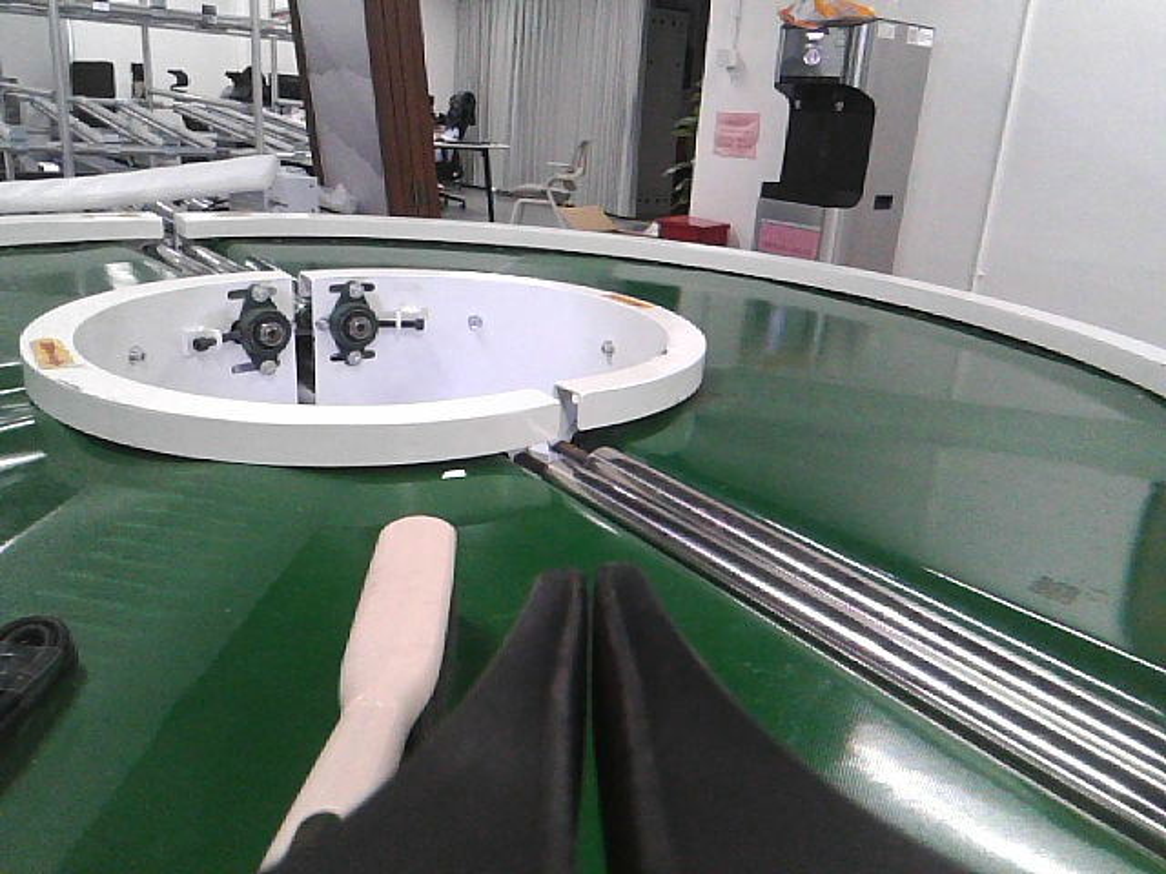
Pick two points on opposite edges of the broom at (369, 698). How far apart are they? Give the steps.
Physical span: about 3.0 cm
Opposite edges: (340, 688), (419, 716)
Span in the image = sqrt((419 - 340)^2 + (716 - 688)^2) = 84 px
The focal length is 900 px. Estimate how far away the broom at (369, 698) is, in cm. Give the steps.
Depth = focal length * physical span / span in the image = 900 * 3.0 / 84 = 32.1 cm
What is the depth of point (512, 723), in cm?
7.9
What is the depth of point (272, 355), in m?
1.05
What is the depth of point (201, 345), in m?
0.99
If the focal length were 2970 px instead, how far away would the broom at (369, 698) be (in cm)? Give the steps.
Depth = focal length * physical span / span in the image = 2970 * 3.0 / 84 = 106.1 cm
